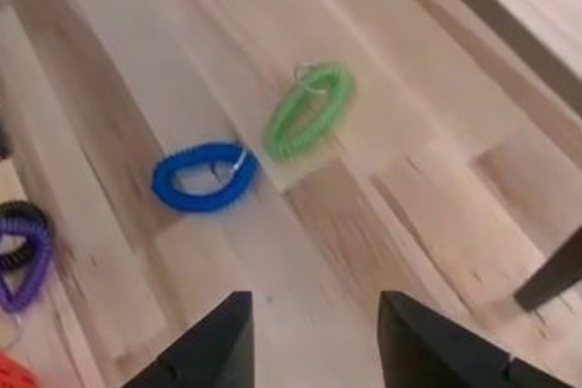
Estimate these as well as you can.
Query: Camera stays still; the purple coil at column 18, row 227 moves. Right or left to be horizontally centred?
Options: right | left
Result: right
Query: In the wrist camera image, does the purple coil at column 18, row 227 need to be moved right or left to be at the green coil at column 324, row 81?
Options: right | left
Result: right
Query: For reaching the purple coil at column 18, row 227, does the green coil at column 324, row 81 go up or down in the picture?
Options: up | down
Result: down
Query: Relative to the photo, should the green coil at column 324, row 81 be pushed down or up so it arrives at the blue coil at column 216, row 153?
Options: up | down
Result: down
